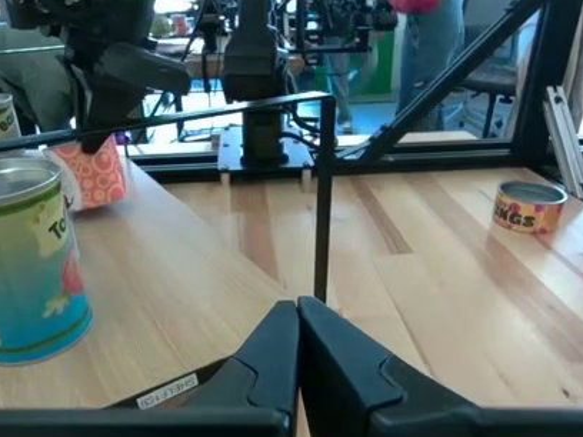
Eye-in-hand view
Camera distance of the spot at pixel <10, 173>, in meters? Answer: I'd say 0.240 m.
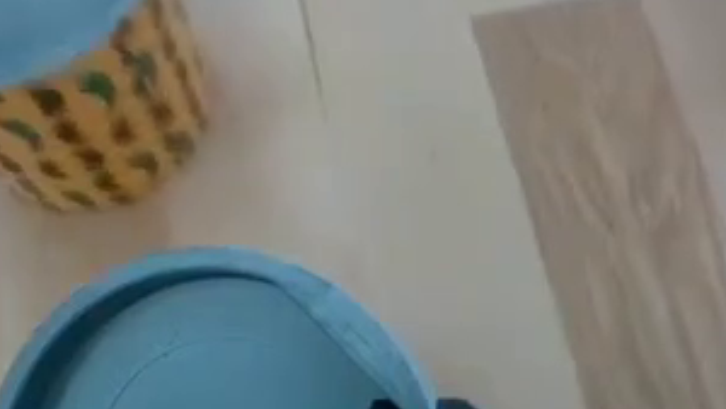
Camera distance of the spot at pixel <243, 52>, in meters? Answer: I'd say 0.217 m.
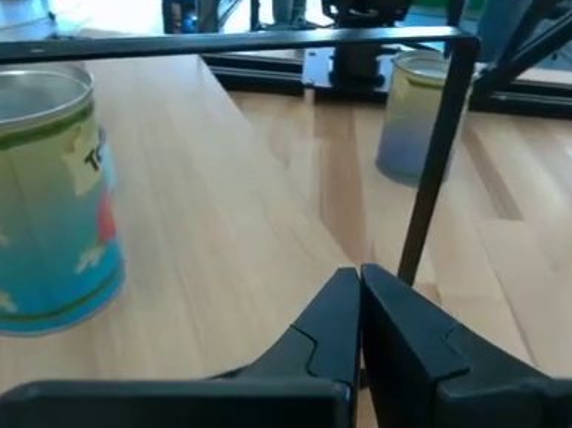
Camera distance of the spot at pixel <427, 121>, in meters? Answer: I'd say 0.371 m.
